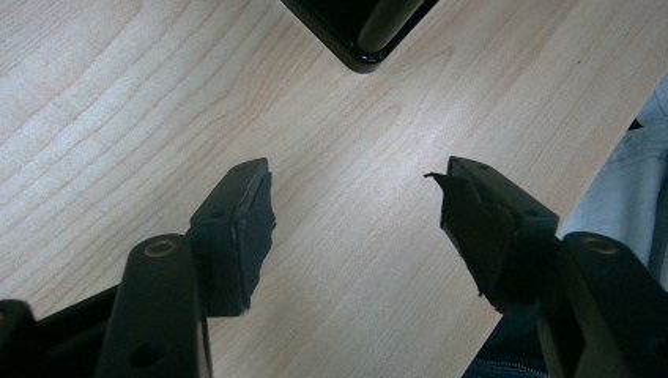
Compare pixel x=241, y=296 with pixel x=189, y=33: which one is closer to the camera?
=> Pixel x=241, y=296
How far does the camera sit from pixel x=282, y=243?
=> About 16.6 centimeters
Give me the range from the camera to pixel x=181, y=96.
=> About 15.9 centimeters
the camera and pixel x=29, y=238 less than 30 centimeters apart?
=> Yes
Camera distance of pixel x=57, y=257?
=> About 14.4 centimeters
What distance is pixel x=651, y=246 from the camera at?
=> About 26.2 centimeters
